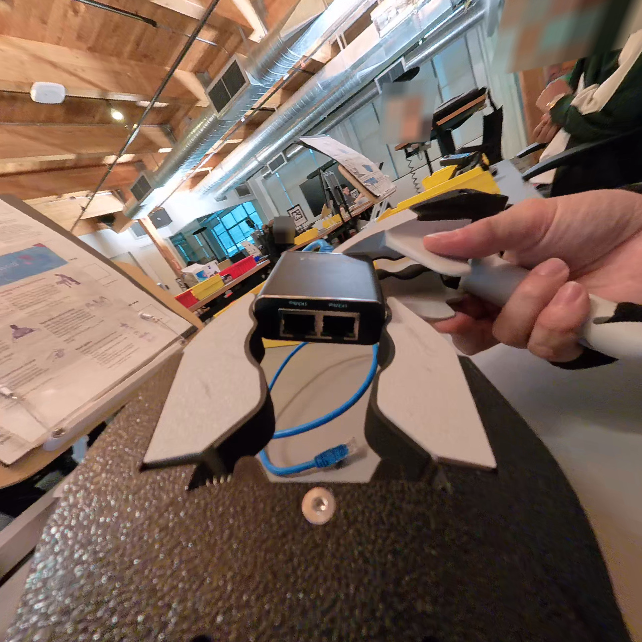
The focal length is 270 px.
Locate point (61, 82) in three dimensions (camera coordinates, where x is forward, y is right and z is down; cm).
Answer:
(263.6, -254.1, -233.8)

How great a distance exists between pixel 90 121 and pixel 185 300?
4.027m

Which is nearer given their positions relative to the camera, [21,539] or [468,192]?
[468,192]

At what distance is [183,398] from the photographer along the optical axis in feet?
0.242

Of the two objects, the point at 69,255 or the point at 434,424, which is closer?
the point at 434,424

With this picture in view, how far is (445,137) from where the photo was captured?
7.957 feet

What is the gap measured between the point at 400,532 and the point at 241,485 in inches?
1.17

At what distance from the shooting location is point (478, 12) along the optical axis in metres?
4.701

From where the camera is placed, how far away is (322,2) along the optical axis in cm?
268.9

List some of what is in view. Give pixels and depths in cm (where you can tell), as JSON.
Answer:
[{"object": "black switch", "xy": [319, 295], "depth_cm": 10.7}, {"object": "grey bench", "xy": [555, 417], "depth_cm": 17.8}, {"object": "blue ethernet cord", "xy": [327, 419]}, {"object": "laminated instruction sheet", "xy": [69, 312], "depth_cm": 41.3}]

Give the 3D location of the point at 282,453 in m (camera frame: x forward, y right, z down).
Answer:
(0.268, -0.038, 0.132)

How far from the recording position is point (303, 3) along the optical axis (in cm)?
273.3

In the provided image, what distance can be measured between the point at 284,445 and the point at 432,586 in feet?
0.848

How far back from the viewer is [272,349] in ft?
1.780

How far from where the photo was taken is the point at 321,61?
15.223ft

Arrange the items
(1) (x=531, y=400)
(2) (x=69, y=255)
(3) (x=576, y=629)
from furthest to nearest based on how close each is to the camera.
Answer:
1. (2) (x=69, y=255)
2. (1) (x=531, y=400)
3. (3) (x=576, y=629)

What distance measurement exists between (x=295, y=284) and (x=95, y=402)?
0.386m

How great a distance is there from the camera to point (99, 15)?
2585mm
